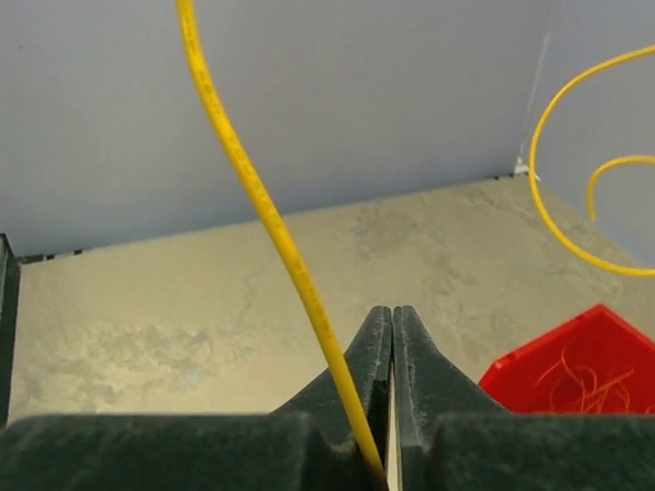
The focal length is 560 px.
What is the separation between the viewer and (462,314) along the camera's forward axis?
23.59 inches

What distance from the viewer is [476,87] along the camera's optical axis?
0.80 m

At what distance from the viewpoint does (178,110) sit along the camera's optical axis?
2.227 ft

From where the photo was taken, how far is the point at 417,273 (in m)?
0.66

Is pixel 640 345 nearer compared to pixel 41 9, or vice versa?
pixel 640 345

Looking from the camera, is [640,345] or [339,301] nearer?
[640,345]

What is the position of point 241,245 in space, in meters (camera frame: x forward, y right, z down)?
(0.699, -0.102, 0.000)

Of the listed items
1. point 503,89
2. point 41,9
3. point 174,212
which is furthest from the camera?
point 503,89

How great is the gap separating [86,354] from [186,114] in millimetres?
293

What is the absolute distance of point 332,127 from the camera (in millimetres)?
756

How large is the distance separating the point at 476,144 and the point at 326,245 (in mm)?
321

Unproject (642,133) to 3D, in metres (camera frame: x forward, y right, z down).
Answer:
(0.644, 0.388, -0.138)

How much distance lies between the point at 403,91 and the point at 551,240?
285 mm

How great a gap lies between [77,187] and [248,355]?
312 millimetres

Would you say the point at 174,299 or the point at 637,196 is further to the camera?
the point at 637,196

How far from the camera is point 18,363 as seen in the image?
55.2 cm

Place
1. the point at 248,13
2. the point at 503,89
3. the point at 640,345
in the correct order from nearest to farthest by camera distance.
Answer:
the point at 640,345, the point at 248,13, the point at 503,89

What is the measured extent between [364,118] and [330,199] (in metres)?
0.13

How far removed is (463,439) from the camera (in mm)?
32

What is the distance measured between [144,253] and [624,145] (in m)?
0.61

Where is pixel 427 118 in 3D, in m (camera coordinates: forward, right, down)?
(0.795, 0.145, -0.183)

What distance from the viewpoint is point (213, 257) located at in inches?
26.89

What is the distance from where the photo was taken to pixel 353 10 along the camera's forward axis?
674 mm
